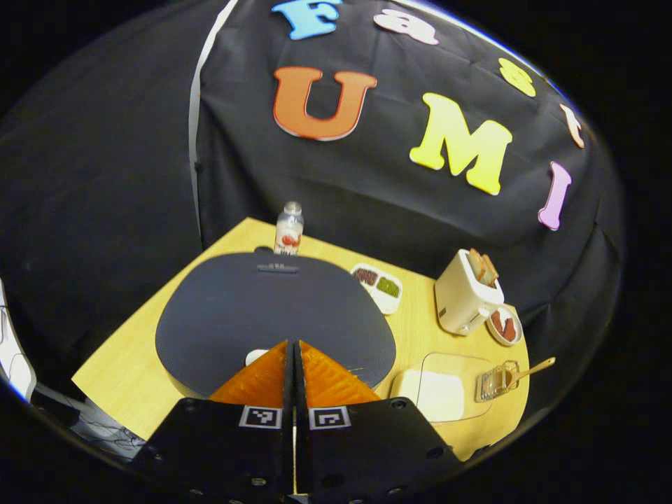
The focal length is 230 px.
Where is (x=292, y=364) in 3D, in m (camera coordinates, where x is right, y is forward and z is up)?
(-0.023, 0.112, -0.073)

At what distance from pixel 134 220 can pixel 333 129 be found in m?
0.742

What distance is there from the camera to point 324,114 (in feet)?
1.831

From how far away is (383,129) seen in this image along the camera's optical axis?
56.4cm

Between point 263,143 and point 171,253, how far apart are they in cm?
61.9

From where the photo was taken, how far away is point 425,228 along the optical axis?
0.696 meters

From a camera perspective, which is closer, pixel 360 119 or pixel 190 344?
pixel 190 344

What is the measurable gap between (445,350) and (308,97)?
85.6 cm

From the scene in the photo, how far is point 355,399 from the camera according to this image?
77mm

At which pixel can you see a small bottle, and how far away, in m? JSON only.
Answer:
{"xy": [289, 230], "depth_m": 0.461}

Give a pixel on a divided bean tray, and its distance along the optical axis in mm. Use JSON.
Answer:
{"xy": [379, 285], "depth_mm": 556}

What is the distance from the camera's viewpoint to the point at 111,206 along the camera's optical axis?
41.3cm

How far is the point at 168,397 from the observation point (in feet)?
0.625

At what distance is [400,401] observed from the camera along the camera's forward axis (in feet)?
0.219

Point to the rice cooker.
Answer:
(274, 315)

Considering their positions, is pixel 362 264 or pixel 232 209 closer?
pixel 362 264

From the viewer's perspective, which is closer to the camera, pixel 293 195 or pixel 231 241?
pixel 231 241

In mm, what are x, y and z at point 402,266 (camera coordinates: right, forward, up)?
(242, 779, -57)

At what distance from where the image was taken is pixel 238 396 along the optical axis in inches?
2.80

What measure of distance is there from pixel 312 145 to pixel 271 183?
0.638ft
